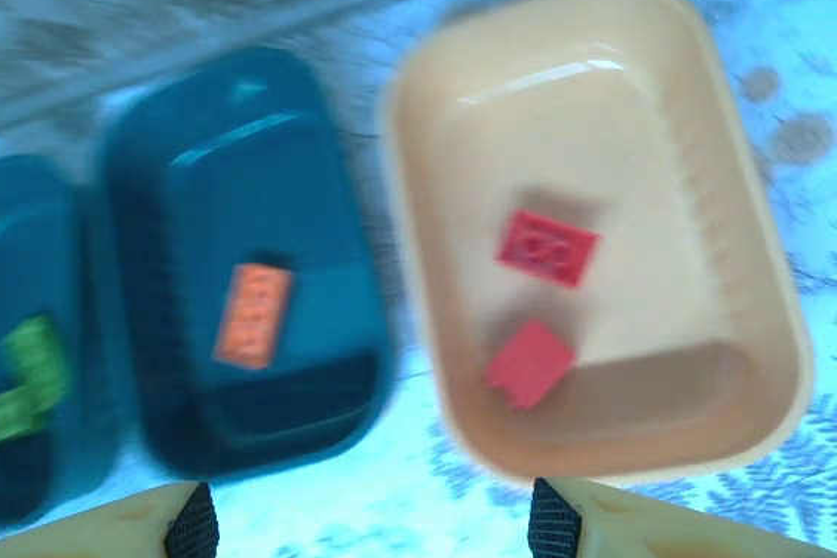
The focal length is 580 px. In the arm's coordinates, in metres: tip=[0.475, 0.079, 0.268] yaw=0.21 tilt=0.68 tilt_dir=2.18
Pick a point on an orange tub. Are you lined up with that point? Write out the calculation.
Orange tub: pixel (629, 153)
Spot straight below the gripper: (500, 423)
Offset right in the picture ≈ 0.080 m
Offset up in the picture ≈ 0.152 m
Picture right, in the arm's axes = (cos(yaw), sin(yaw)) = (cos(0.21), sin(0.21)) = (0.978, 0.208)
Picture up, in the arm's axes = (-sin(yaw), cos(yaw)) = (-0.208, 0.978)
Move = offset right × picture right + offset up × picture up = 0.080 × (0.978, 0.208) + 0.152 × (-0.208, 0.978) = (0.047, 0.165) m
Goal = tip + move = (0.475, 0.079) + (0.047, 0.165) = (0.522, 0.244) m
Length of the move = √(0.047² + 0.165²) = 0.172 m
Lined up (within 0.02 m)? 0.172 ≥ 0.02, so no
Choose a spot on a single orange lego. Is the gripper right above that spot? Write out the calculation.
Single orange lego: pixel (253, 315)
Spot straight below the gripper: (500, 423)
Offset right in the picture ≈ -0.154 m
Offset up in the picture ≈ 0.069 m
Picture right, in the arm's axes = (cos(yaw), sin(yaw)) = (cos(0.21), sin(0.21)) = (0.978, 0.208)
Picture up, in the arm's axes = (-sin(yaw), cos(yaw)) = (-0.208, 0.978)
Move = offset right × picture right + offset up × picture up = -0.154 × (0.978, 0.208) + 0.069 × (-0.208, 0.978) = (-0.165, 0.035) m
Goal = tip + move = (0.475, 0.079) + (-0.165, 0.035) = (0.310, 0.114) m
Length of the move = √((-0.165)² + 0.035²) = 0.169 m
Lined up (within 0.02 m)? 0.169 ≥ 0.02, so no
